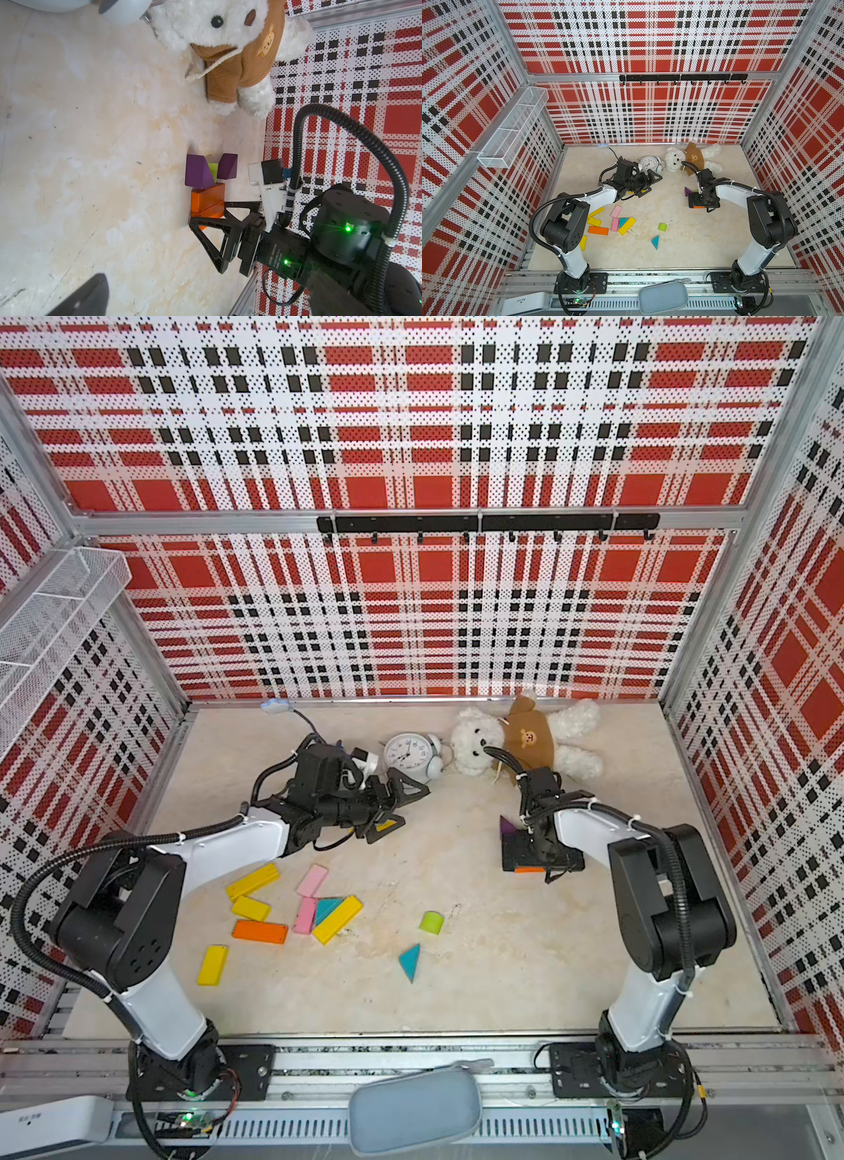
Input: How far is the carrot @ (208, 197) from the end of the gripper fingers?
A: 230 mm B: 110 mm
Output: A: 230 mm
